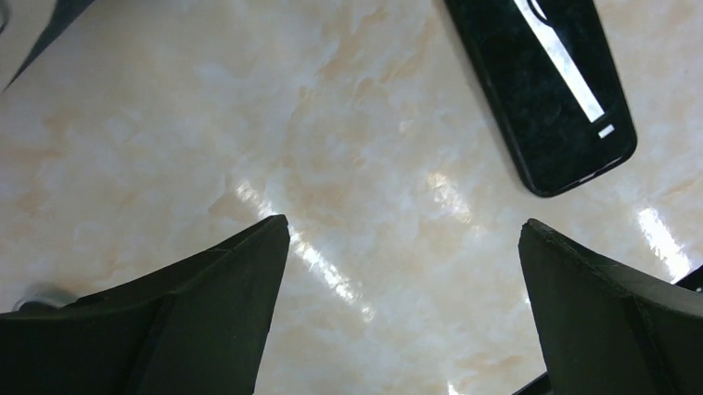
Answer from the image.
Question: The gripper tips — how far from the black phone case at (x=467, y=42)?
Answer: Roughly 132 millimetres.

